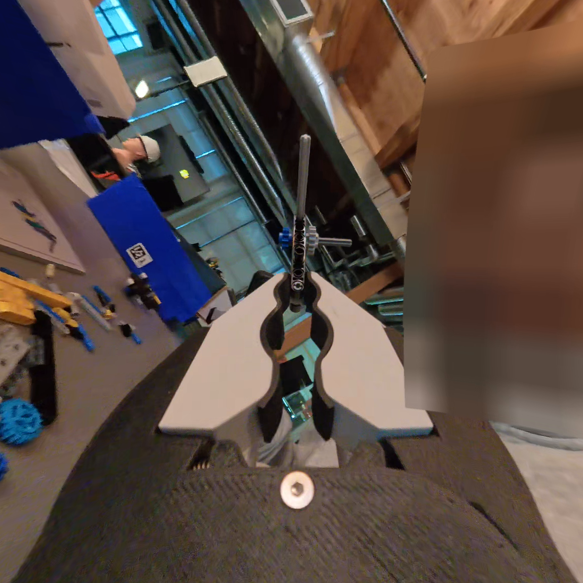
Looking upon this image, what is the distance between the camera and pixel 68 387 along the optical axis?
190mm

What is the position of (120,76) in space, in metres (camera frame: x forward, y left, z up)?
(0.285, 0.166, 0.208)

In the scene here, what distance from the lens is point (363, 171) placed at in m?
2.869

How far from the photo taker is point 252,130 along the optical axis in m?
5.061

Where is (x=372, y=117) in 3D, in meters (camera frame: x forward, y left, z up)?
(3.405, -0.976, 2.097)

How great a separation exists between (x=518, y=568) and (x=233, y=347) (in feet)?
0.244

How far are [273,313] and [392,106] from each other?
3.774m

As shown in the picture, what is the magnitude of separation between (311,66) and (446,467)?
348.0 cm

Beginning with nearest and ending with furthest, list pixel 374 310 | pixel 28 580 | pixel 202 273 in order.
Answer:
1. pixel 28 580
2. pixel 202 273
3. pixel 374 310

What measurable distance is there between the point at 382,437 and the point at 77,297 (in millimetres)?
295

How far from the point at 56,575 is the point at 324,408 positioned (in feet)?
0.179

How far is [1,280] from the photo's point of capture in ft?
0.588

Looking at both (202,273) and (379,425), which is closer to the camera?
(379,425)

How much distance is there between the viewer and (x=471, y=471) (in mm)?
54

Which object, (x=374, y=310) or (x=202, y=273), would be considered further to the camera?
(x=374, y=310)

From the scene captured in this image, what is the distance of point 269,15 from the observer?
2.750 m

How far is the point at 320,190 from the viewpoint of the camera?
15.632 feet

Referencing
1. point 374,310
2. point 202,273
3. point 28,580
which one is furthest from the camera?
point 374,310

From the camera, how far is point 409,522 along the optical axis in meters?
0.044

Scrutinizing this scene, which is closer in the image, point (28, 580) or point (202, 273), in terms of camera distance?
point (28, 580)

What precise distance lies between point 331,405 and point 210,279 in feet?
1.884

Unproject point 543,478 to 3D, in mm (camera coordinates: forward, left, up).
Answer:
(189, -181, -134)

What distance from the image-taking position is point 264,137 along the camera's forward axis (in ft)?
16.068
